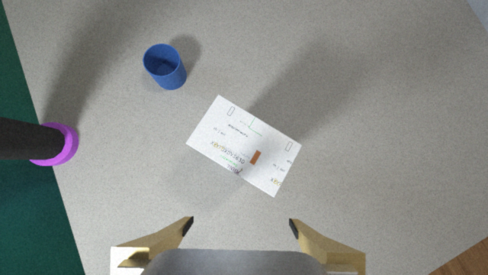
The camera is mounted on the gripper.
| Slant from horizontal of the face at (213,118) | 0 degrees |
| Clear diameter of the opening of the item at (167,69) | 0.069 metres |
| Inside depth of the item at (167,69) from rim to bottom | 0.063 metres |
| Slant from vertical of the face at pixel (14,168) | 0 degrees |
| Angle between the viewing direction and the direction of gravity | 10 degrees |
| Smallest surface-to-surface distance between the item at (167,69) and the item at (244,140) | 0.152 metres |
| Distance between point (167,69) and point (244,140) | 0.350 metres |
